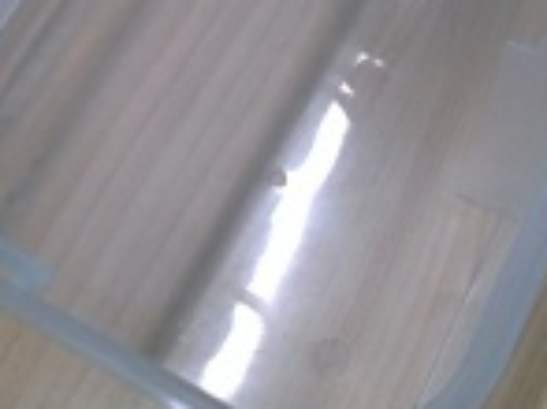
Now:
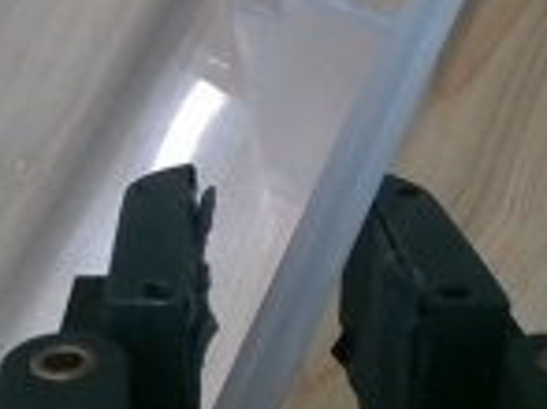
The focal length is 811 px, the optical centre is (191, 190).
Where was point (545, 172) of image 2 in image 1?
out of view
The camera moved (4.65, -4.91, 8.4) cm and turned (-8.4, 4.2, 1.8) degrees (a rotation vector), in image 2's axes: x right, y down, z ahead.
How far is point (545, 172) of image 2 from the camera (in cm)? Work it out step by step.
In image 1: out of view, so can't triangulate
Depth: about 17.2 cm
